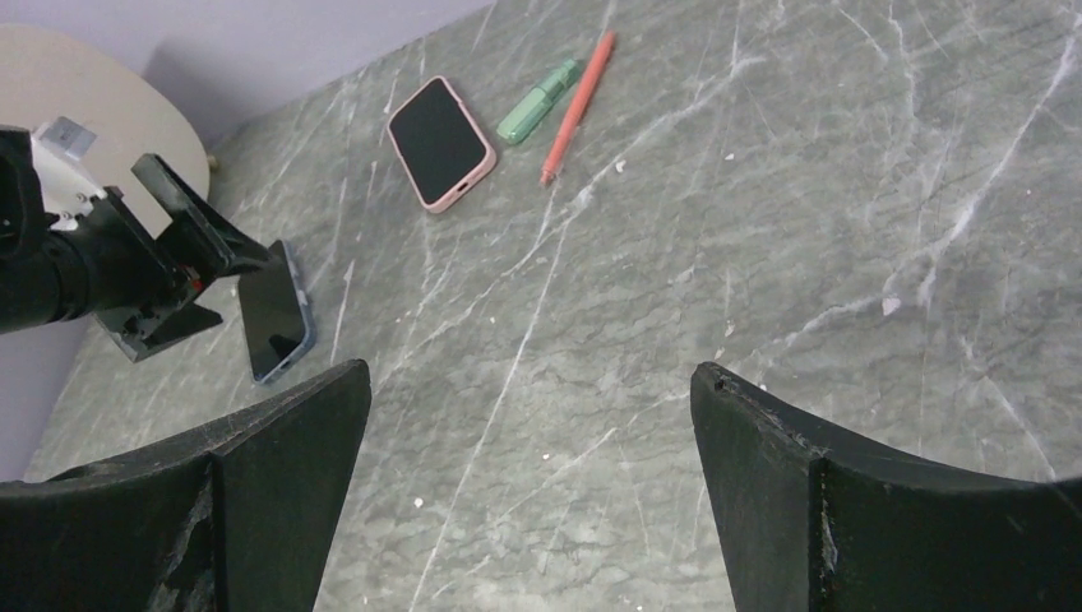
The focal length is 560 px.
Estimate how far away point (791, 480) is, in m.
0.087
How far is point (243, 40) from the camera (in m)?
0.627
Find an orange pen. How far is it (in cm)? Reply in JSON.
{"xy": [602, 51], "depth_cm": 43.6}
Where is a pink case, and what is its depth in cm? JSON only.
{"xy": [475, 175], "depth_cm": 45.1}
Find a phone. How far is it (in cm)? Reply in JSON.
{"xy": [444, 149], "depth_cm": 47.9}
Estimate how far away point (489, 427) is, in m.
0.359
